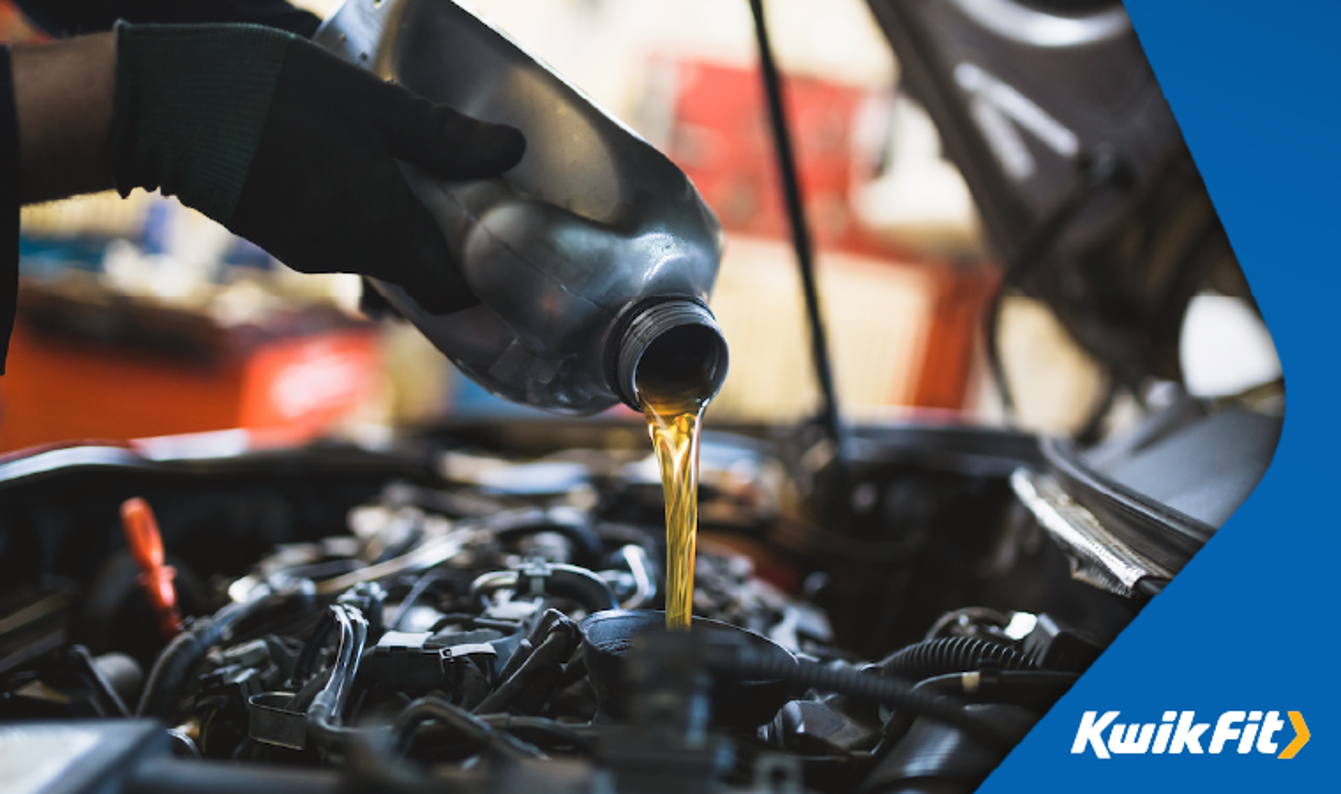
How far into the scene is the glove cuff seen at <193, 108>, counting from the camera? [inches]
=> 23.9
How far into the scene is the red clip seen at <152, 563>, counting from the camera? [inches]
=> 31.6
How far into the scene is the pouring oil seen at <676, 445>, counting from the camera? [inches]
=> 27.1
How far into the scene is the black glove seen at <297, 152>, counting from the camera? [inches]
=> 24.3
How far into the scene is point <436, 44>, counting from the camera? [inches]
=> 27.2
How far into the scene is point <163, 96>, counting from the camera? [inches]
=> 24.0
